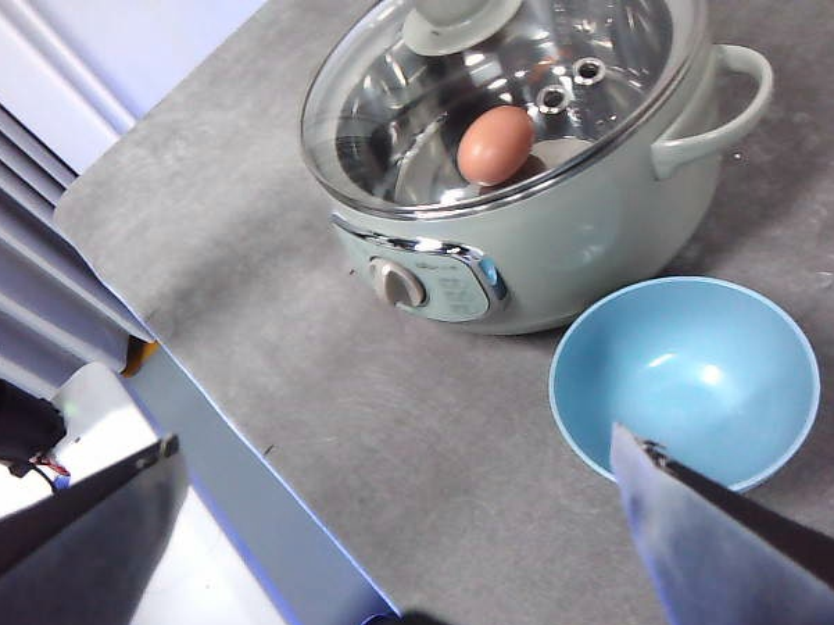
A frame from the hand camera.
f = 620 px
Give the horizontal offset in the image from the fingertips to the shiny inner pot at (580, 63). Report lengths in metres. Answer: 0.118 m to the right
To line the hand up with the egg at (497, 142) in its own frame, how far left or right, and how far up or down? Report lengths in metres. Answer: 0.060 m to the right, then 0.040 m up
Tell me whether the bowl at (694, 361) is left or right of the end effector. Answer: right
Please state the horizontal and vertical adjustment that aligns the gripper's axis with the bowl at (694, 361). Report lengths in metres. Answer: 0.161 m to the right, then 0.069 m down
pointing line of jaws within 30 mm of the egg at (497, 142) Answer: no
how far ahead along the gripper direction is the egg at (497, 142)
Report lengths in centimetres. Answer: 30.1 cm
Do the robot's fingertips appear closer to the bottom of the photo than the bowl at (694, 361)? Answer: yes
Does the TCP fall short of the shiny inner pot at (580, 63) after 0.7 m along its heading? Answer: no
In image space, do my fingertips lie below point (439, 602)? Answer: no
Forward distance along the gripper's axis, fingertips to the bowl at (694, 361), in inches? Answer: 8.0 in
